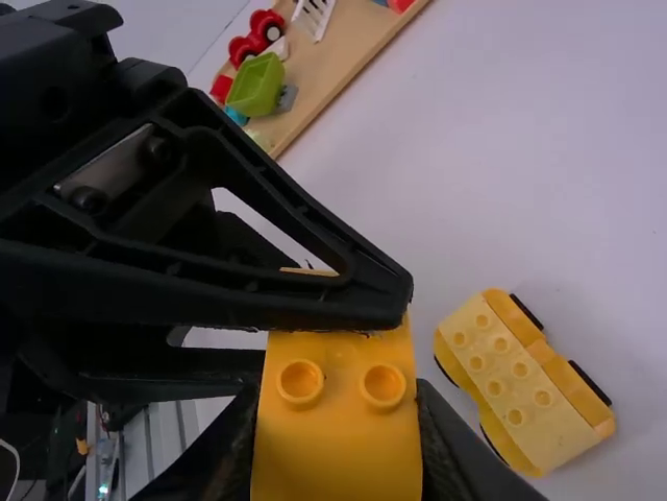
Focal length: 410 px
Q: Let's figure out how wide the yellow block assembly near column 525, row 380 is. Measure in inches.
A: Approximately 2.1 inches
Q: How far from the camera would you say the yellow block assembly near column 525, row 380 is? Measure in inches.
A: Approximately 7.8 inches
